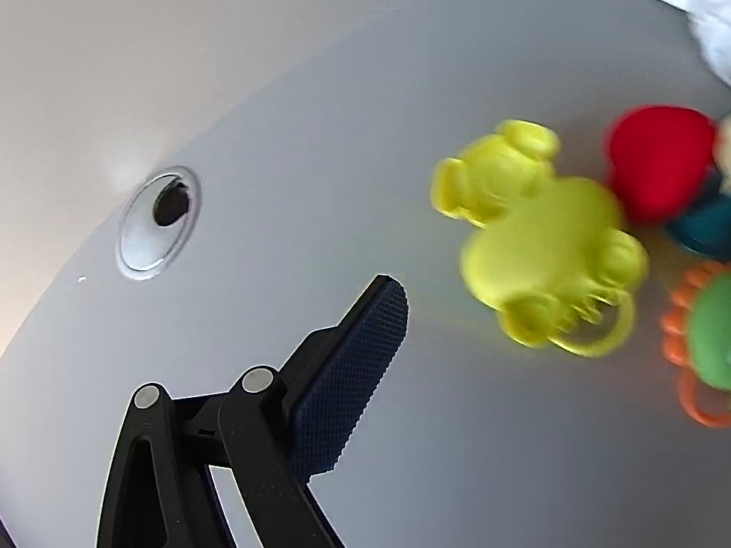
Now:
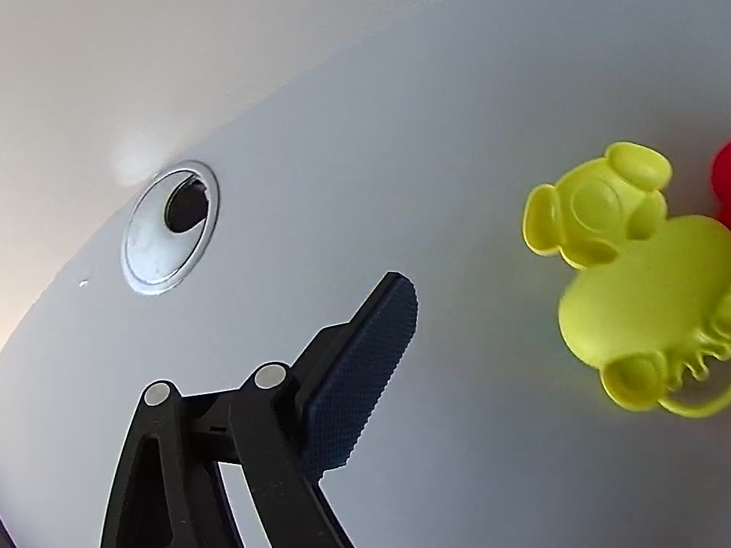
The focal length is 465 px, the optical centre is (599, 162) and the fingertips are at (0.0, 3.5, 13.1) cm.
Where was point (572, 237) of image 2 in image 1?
[473, 200]
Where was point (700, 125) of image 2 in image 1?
[604, 107]
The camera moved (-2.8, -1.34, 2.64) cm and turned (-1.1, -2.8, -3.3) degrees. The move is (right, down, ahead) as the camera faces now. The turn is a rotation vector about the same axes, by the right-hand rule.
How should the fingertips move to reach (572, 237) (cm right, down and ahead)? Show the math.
Match in image 1: (473, 200)
Lens distortion: small
Corrected for the turn = (473, 200) rotated by (1.1, 2.8, 3.3) degrees = (496, 184)
Disparity in x = 496 - 572 = -76 px
Pixels from centre = 496 - 599 = -103 px
Depth = (focal length * move right - pixels from centre * move ahead) / disparity = (465 * (-2.8) - (-103) * 2.64) / (-76) = (-1302 - (-271.92)) / (-76) = -1030.08 / (-76) = 13.6 cm
Right of the camera = (x - centre x) * depth / focal length = (572 - 599) * 13.6 / 465 = -0.8 cm
Down from the camera = (y - centre y) * depth / focal length = (237 - 162) * 13.6 / 465 = 2.2 cm
From the fingertips = (right, down, depth) - fingertips = (-0.8, 2.2, 13.6) - (0.0, 3.5, 13.1) = (-0.8, -1.3, 0.5) cm
Would closing now pinch that exact spot? maybe
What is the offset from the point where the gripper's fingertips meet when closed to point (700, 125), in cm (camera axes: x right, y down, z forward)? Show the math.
Match in image 1: (604, 107)
Lens distortion: small
Corrected for the turn = (604, 107) rotated by (1.1, 2.8, 3.3) degrees = (630, 99)
Disparity in x = 630 - 700 = -70 px
Pixels from centre = 630 - 599 = 31 px
Depth = (focal length * move right - pixels from centre * move ahead) / disparity = (465 * (-2.8) - 31 * 2.64) / (-70) = (-1302 - 81.84) / (-70) = -1383.84 / (-70) = 19.8 cm
Right of the camera = (x - centre x) * depth / focal length = (700 - 599) * 19.8 / 465 = 4.3 cm
Down from the camera = (y - centre y) * depth / focal length = (125 - 162) * 19.8 / 465 = -1.6 cm
From the fingertips = (right, down, depth) - fingertips = (4.3, -1.6, 19.8) - (0.0, 3.5, 13.1) = (4.3, -5.1, 6.7) cm
Would closing now pinch that exact spot? no
